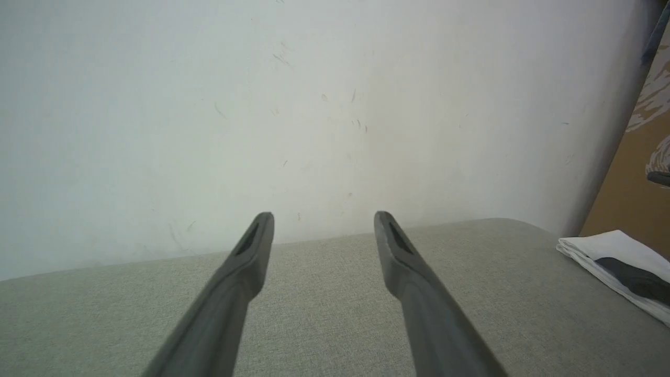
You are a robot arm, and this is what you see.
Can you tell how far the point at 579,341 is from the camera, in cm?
About 26.8 centimetres.

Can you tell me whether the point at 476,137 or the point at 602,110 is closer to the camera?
The point at 476,137.

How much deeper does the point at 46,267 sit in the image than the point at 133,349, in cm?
About 23.5 centimetres.

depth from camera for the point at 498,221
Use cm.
About 61.8 centimetres.

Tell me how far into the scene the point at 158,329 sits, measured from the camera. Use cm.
About 27.2 centimetres.

